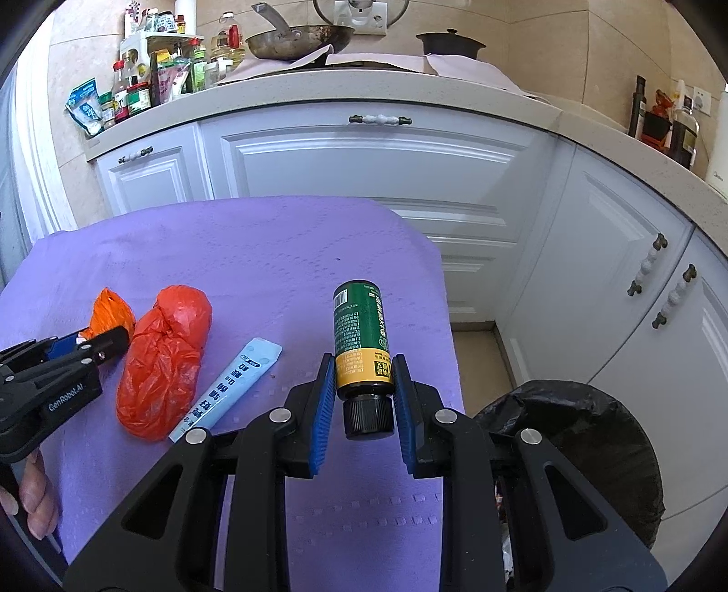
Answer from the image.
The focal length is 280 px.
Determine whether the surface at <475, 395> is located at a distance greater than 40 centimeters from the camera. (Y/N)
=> Y
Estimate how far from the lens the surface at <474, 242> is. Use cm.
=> 67.6 centimeters
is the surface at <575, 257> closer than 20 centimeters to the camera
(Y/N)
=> N
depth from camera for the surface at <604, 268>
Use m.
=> 0.381 meters
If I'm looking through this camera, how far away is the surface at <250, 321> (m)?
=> 0.181 meters
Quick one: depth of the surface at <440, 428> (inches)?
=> 2.9 inches
